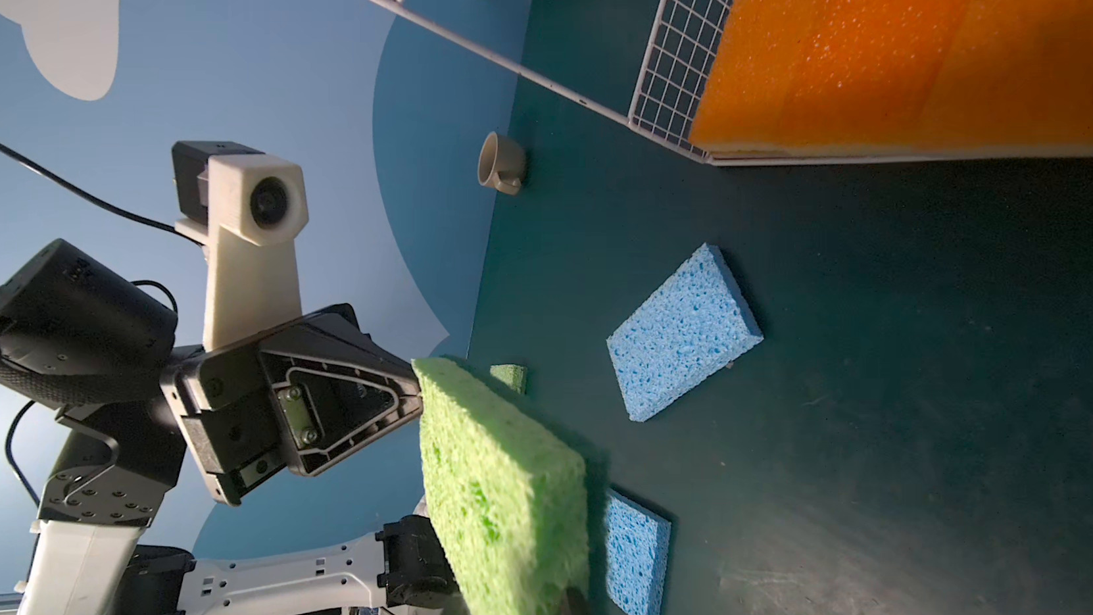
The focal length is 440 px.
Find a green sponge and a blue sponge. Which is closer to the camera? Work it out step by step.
Green sponge: pixel (481, 429), depth ≈ 10.5 cm
Blue sponge: pixel (692, 330), depth ≈ 31.5 cm
Depths: 10.5 < 31.5
Closer to the camera: green sponge
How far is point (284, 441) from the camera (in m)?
0.208
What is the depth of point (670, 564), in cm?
32.8
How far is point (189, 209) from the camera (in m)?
0.192
